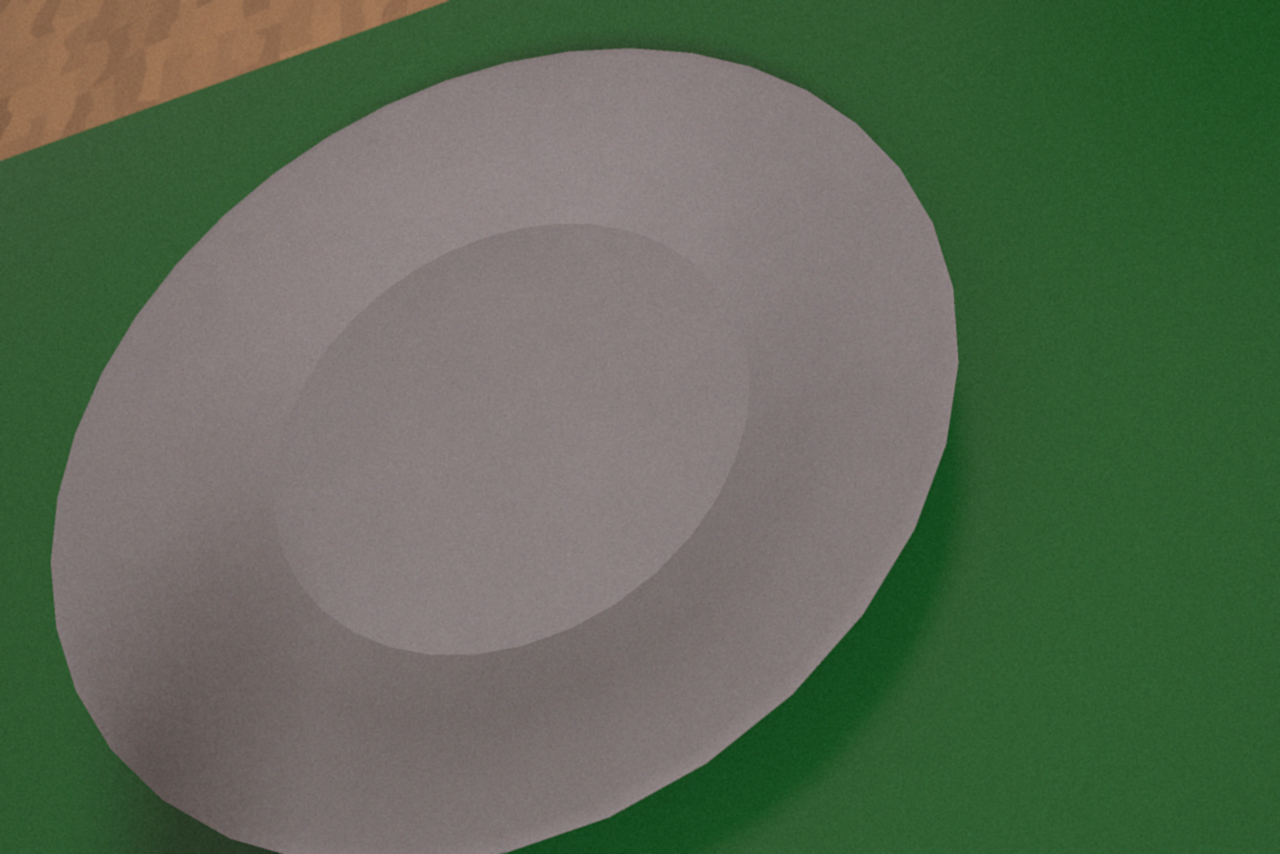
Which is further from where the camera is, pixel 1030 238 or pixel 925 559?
pixel 1030 238

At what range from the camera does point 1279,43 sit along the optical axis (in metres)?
0.25

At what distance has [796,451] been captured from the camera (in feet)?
0.71

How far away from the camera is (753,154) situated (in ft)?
0.84

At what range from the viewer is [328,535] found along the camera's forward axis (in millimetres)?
244

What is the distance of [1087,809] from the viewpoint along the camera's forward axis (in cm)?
17.5

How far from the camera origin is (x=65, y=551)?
239 millimetres

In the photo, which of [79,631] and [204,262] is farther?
[204,262]

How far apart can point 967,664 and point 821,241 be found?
0.10m

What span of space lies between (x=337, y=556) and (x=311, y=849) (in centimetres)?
7.2

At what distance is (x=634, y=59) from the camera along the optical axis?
0.907 feet

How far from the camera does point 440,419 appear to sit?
253 millimetres

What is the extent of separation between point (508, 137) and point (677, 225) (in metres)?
0.06

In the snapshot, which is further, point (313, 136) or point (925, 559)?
point (313, 136)

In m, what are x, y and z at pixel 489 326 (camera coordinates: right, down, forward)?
(-0.037, -0.025, 0.265)

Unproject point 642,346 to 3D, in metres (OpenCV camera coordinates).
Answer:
(0.001, -0.019, 0.248)

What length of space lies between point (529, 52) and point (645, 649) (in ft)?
0.67
